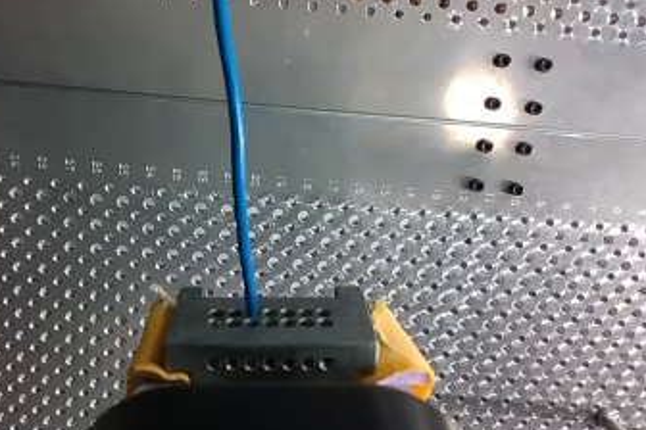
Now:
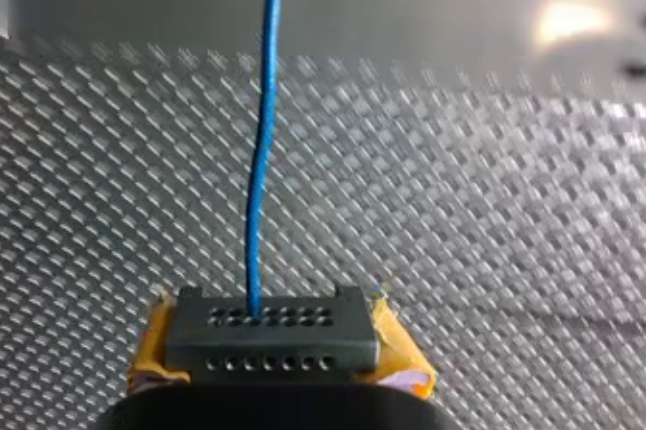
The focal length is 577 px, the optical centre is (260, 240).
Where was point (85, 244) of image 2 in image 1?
[0, 337]
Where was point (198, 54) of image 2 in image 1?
[111, 167]
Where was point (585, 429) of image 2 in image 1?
out of view
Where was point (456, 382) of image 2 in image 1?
out of view
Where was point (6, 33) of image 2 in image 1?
out of view
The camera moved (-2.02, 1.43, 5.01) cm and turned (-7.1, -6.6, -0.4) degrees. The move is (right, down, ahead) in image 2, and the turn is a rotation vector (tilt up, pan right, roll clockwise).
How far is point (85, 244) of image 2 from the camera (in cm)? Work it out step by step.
Match in image 1: (0, 337)
Lens distortion: small
Without the rotation = (0, 337) rotated by (7.1, 6.6, 0.4) degrees = (79, 260)
Disparity in y = 260 - 244 = 16 px
Pixels from centre = 260 - 240 = 20 px
Depth = (focal length * move down - pixels from centre * move ahead) / disparity = (577 * 1.43 - 20 * 5.01) / 16 = (825.11 - 100.2) / 16 = 724.91 / 16 = 45.3 cm
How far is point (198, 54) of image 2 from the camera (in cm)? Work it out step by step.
Match in image 1: (111, 167)
Lens distortion: small
Without the rotation = (111, 167) rotated by (7.1, 6.6, 0.4) degrees = (178, 94)
Disparity in y = 94 - 54 = 40 px
Pixels from centre = 94 - 240 = -146 px
Depth = (focal length * move down - pixels from centre * move ahead) / disparity = (577 * 1.43 - (-146) * 5.01) / 40 = (825.11 - (-731.46)) / 40 = 1556.57 / 40 = 38.9 cm
